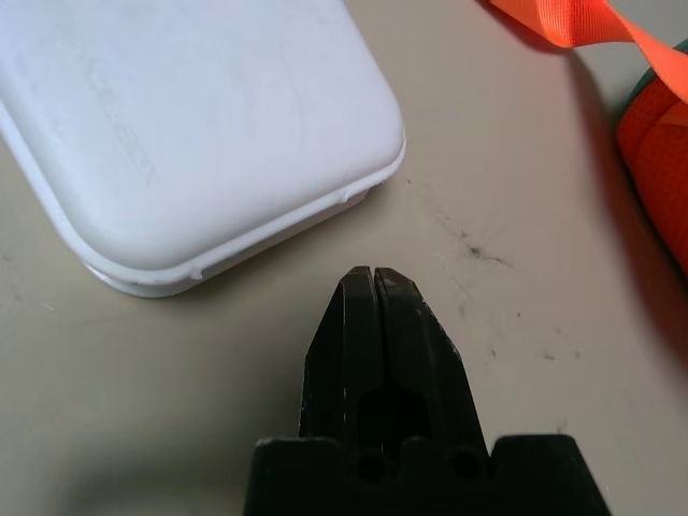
Prompt: Is the surface at (395, 182) set back farther from the camera than the surface at (463, 67)? Answer yes or no.
Response: No.

Prompt: Determine whether the surface at (575, 281) is positioned farther from the camera than the surface at (48, 348). Answer yes or no.
Response: Yes.

Prompt: Need to know if the surface at (535, 410) is further from the camera than the surface at (433, 390). Answer yes or no.
Response: Yes.

Prompt: So how far is the surface at (433, 390) from the surface at (535, 410) in inches?
Response: Roughly 4 inches.

Prompt: Can you tell how far the surface at (159, 158) is from the camera in inches?
Response: Roughly 4 inches.

